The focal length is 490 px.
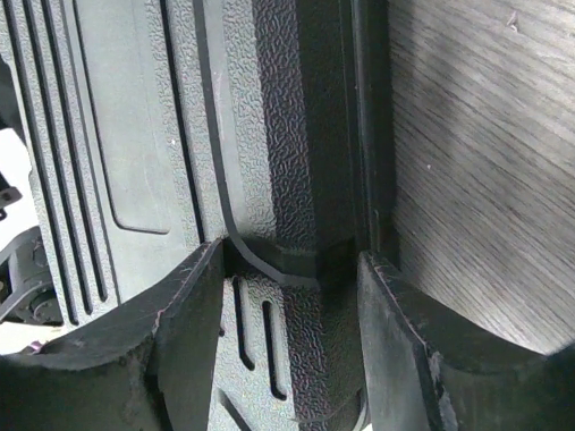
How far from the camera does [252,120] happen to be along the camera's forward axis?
0.13m

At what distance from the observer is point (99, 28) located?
0.17 m

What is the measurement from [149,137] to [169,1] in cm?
4.5

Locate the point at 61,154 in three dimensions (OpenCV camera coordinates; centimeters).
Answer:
(-9.1, -2.5, 20.0)

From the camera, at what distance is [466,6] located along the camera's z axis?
5.15 inches

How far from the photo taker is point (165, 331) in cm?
8.4

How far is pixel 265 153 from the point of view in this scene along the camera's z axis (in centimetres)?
12.9

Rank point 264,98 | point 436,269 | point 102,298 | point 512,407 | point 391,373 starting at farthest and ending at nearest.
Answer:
point 102,298, point 436,269, point 264,98, point 391,373, point 512,407

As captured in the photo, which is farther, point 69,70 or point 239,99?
point 69,70

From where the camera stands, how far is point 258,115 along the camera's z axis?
128mm

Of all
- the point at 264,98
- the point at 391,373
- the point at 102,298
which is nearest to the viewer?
the point at 391,373

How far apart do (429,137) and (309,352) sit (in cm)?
7.6

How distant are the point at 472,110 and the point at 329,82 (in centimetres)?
4.3

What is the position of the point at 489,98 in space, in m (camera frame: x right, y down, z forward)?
(0.055, -0.032, 0.131)

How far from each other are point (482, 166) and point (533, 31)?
3.9 centimetres

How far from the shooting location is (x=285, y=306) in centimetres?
13.9

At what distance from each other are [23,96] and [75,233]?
0.200 feet

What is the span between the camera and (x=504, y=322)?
0.473 feet

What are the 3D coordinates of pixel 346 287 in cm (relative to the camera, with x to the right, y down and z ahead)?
(1.7, 2.1, 14.4)

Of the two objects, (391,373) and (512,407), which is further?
(391,373)

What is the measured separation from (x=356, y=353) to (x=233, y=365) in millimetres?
41

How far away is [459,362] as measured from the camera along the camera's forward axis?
0.201 ft

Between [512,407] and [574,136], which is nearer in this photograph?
[512,407]
